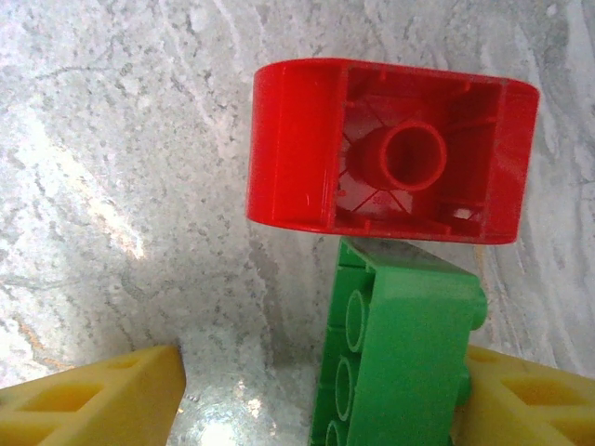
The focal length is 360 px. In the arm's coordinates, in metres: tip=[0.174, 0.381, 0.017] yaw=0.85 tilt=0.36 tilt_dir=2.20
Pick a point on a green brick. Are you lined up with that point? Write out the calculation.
Green brick: at (400, 363)
Where the gripper would land: (302, 357)
Gap right in the picture ≈ 0.014 m
Gap up in the picture ≈ 0.013 m
Picture right, in the arm's axes = (cos(yaw), sin(yaw)) = (cos(0.85), sin(0.85)) = (0.660, 0.751)
Picture up, in the arm's axes = (-sin(yaw), cos(yaw)) = (-0.751, 0.660)
Move = gap right · picture right + gap up · picture up = 0.014 · (0.660, 0.751) + 0.013 · (-0.751, 0.660) = (-0.001, 0.019) m
New position = tip + move = (0.174, 0.381) + (-0.001, 0.019) = (0.173, 0.400) m
Distance to move = √((-0.001)² + 0.019²) = 0.019 m
Lined up (within 0.02 m)? 0.019 < 0.02, so yes
